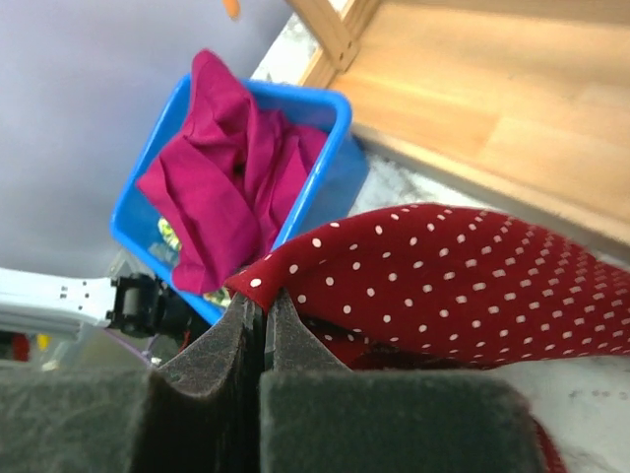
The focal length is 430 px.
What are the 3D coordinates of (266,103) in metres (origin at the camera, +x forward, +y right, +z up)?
(0.604, -0.070, 0.188)

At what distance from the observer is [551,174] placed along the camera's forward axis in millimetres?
458

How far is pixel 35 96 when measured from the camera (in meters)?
0.65

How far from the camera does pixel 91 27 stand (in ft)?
2.14

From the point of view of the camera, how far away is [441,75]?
57.0cm

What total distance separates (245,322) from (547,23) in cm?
56.4

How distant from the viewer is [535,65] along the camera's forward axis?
1.651 feet

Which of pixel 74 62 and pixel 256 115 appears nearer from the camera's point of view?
pixel 256 115

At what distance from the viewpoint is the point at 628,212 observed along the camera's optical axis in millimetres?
411

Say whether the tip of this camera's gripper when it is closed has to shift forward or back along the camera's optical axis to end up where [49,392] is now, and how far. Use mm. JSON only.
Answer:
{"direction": "back", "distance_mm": 117}

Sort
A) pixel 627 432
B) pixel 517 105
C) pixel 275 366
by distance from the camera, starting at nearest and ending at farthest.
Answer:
pixel 275 366 → pixel 627 432 → pixel 517 105

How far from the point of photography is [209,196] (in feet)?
1.67

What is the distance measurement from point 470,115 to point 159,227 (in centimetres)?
53.0

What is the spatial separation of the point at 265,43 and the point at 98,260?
566 mm

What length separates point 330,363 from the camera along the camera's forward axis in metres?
0.08

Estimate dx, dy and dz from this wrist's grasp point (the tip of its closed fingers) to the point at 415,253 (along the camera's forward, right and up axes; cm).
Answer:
(1.9, 5.5, 1.3)

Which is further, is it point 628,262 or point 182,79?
point 182,79

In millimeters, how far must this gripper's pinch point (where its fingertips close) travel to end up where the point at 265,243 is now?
390

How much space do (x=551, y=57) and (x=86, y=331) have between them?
0.94m

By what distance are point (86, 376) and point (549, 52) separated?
58.6 centimetres

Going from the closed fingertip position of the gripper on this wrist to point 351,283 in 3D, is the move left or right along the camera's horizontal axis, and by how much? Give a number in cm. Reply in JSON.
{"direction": "right", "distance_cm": 3.0}

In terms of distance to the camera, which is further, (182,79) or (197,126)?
(182,79)

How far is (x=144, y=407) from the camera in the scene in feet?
0.11

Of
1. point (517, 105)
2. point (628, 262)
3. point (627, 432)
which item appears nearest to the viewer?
point (627, 432)

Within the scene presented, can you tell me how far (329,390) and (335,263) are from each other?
0.389 ft

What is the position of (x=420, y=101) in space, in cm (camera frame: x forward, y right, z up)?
(57.7, 13.9, 17.9)

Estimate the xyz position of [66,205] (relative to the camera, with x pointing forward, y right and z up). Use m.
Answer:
(0.767, -0.468, 0.058)
